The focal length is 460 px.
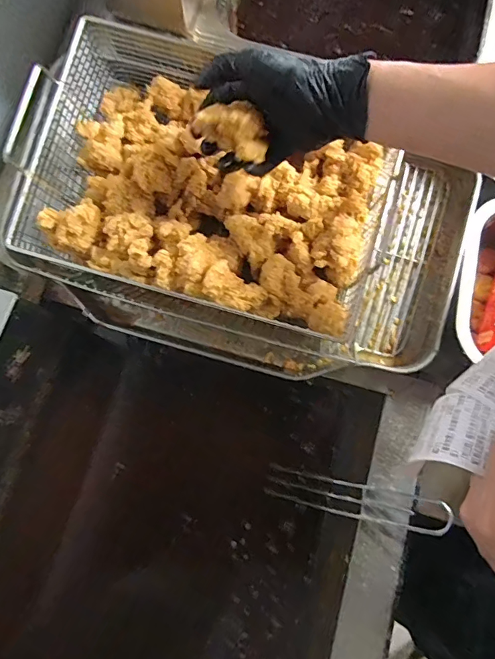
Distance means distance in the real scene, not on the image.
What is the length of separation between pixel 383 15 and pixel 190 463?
2.112 feet

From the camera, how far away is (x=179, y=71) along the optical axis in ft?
1.691

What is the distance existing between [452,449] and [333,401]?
13.04 inches

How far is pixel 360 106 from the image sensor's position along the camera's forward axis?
1.132 feet

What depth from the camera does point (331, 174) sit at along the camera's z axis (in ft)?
1.617

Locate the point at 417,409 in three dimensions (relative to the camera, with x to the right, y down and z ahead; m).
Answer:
(0.202, 0.094, 0.535)

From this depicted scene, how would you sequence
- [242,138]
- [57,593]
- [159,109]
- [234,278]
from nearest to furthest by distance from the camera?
1. [242,138]
2. [234,278]
3. [159,109]
4. [57,593]

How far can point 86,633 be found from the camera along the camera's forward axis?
0.743 metres

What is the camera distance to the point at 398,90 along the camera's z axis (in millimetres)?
325

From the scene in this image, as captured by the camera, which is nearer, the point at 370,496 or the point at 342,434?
the point at 370,496

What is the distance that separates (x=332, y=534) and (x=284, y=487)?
0.080m

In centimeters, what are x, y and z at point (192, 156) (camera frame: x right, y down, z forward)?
(-5.9, -18.9, 49.6)

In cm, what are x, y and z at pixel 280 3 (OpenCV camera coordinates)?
(4.4, -42.5, 57.6)

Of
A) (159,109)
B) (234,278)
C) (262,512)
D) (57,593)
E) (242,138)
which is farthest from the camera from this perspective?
(57,593)

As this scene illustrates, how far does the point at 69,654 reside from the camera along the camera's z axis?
0.706m

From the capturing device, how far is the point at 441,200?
0.539m

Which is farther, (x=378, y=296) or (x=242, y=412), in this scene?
(x=242, y=412)

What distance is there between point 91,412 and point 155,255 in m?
0.311

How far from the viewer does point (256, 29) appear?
1.862ft

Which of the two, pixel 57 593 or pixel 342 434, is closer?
pixel 342 434

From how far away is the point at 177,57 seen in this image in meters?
0.500

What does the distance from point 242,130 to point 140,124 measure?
7.49 inches

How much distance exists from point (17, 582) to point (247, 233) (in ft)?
2.156
